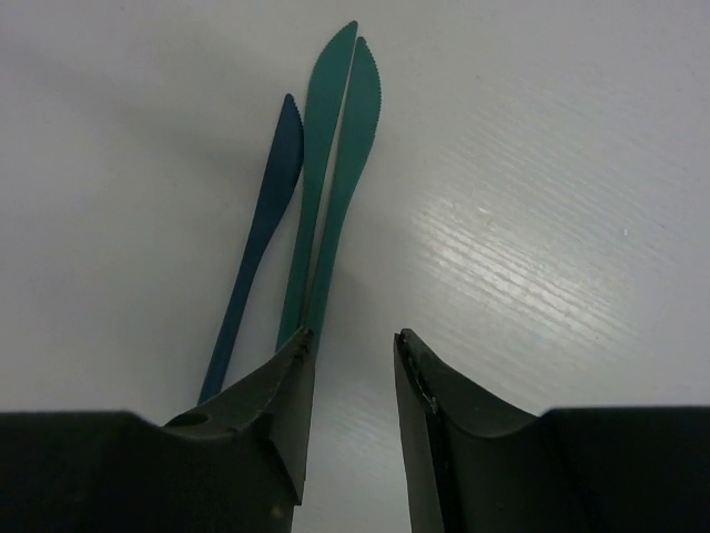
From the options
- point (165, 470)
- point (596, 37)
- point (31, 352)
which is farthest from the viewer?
point (31, 352)

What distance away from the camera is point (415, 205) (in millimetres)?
176

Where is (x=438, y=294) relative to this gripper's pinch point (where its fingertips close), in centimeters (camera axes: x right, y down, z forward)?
(3.4, -1.3, 3.2)

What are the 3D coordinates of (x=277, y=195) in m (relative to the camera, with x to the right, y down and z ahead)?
(-0.033, -0.030, 0.177)

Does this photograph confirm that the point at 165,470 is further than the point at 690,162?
No

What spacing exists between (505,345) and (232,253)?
0.121m

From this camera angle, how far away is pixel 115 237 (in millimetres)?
183

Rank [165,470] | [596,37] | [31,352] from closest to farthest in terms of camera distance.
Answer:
[165,470], [596,37], [31,352]

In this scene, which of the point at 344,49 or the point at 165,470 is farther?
the point at 344,49

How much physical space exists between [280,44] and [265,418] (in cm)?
14.8

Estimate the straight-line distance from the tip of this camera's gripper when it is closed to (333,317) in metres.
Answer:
0.036

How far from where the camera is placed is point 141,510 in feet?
0.132

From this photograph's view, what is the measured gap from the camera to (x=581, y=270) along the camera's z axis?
177 mm

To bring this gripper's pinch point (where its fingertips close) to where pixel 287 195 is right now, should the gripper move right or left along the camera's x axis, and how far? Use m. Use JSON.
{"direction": "left", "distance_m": 0.027}

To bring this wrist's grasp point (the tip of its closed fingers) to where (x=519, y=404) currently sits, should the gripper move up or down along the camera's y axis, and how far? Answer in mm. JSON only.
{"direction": "down", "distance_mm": 35}

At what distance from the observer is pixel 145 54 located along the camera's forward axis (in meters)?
0.172

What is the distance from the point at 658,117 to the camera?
0.552 feet

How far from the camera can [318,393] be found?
0.619 feet

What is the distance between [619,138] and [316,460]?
184 mm

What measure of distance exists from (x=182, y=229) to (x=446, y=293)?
4.45 inches

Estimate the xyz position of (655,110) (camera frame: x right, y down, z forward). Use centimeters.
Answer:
(11.5, -6.2, 16.8)

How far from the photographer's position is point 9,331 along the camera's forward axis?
0.625 ft

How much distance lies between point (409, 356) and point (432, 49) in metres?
0.121

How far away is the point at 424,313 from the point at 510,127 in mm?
82

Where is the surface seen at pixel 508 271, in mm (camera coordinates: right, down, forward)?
(61, 1, 179)

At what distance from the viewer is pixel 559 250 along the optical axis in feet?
0.579
